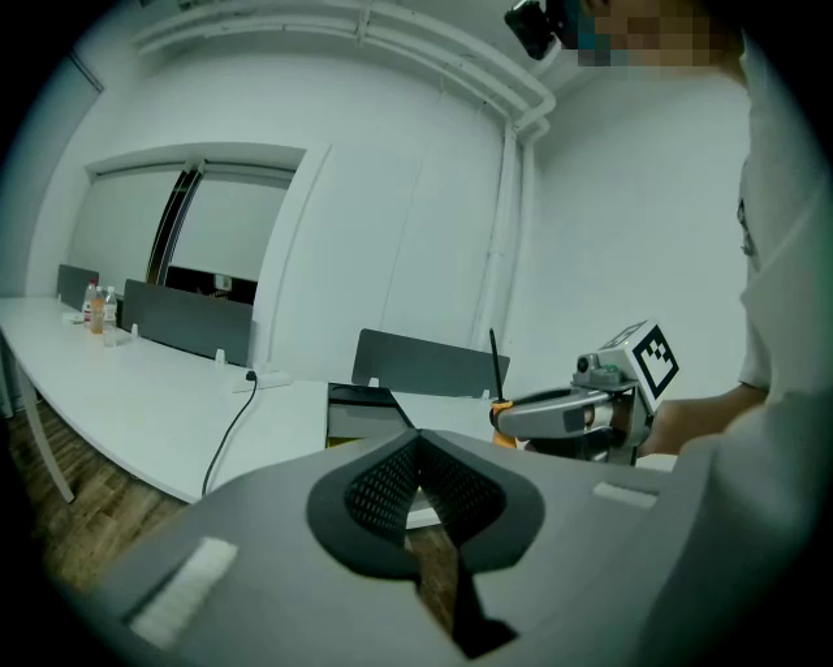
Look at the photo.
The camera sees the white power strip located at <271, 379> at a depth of 57.4 cm.
